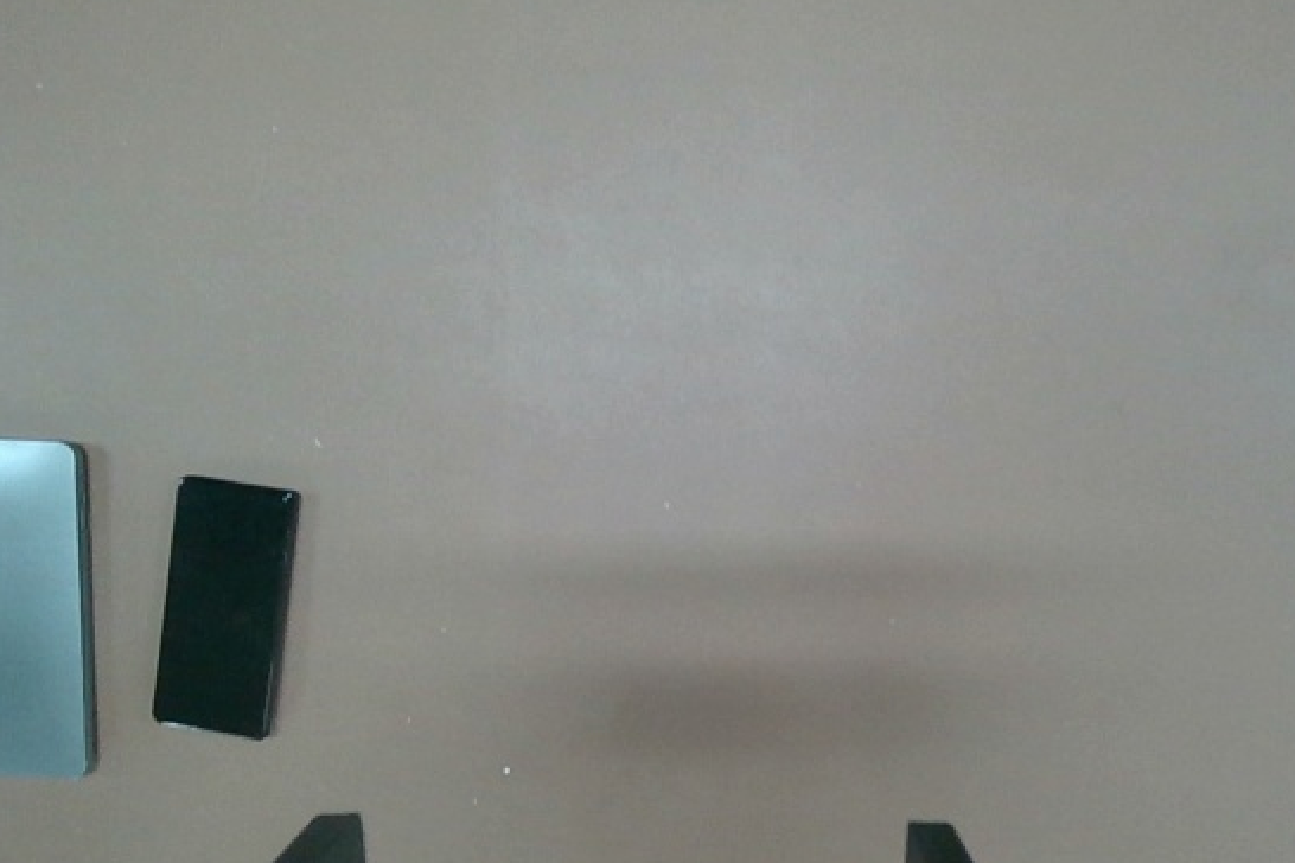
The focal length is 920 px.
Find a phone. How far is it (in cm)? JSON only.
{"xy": [233, 529], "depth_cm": 55.2}
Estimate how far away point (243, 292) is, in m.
0.55
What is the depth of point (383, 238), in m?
0.54
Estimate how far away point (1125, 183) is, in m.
0.54
